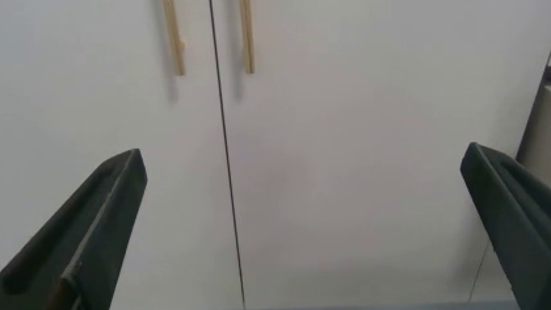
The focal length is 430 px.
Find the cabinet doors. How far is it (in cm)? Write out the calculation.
Location: (382, 135)
Edge pixels: (227, 123), (525, 123)
Size in pixels = 525 − 227 = 298 px
Physical size ≈ 38.7 cm
Distance from the camera = focal length × physical size ÷ size in pixels = 430 × 38.7 ÷ 298 = 55.8 cm
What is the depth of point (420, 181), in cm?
60.6
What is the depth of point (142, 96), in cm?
52.1
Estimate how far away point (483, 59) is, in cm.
50.6
